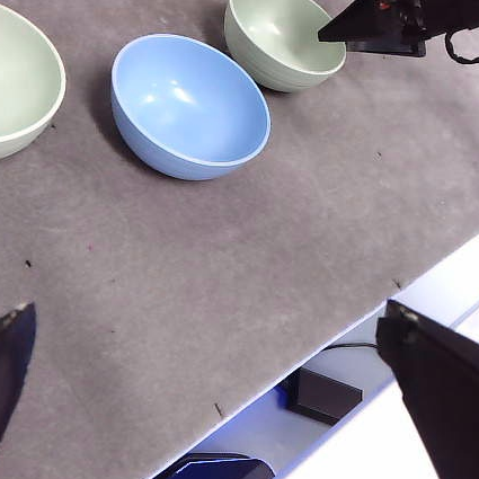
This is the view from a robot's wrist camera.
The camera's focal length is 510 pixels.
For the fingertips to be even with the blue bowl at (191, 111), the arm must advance thirty-six centimetres.
